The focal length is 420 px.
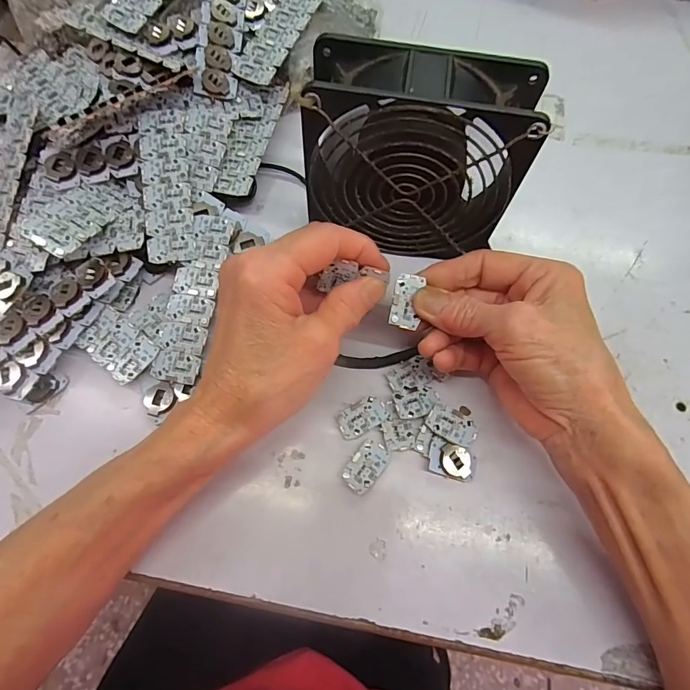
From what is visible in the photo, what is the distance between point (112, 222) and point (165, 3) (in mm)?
169

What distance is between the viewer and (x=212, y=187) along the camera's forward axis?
0.285 meters

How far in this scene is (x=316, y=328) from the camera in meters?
0.192

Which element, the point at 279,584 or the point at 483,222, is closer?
the point at 279,584

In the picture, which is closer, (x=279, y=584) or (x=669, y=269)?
(x=279, y=584)

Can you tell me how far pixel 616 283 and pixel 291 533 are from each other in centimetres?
27.3

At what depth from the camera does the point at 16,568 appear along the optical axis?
0.180 m

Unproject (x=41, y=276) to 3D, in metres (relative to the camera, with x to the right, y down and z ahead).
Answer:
(-0.192, -0.043, 0.267)

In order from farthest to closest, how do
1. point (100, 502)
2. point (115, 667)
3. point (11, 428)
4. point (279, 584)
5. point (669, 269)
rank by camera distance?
point (115, 667), point (669, 269), point (11, 428), point (279, 584), point (100, 502)

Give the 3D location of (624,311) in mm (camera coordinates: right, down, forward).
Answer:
(191, -23, 289)

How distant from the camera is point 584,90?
371 mm

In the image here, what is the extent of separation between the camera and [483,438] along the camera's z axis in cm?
25.2

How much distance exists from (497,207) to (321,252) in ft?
0.377

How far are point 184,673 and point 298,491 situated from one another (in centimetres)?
24.9

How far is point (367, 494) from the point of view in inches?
9.38

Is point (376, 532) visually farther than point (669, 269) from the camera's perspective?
No

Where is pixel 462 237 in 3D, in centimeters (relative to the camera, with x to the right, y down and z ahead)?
(7.6, -6.9, 27.1)

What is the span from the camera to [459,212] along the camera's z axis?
25.1 centimetres

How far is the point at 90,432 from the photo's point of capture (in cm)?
24.8

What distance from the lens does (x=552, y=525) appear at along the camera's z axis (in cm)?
23.6

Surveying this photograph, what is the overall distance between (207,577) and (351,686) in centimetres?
20.9

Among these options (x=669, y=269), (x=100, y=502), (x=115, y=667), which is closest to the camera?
(x=100, y=502)

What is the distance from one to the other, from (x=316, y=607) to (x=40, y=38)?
0.458 metres
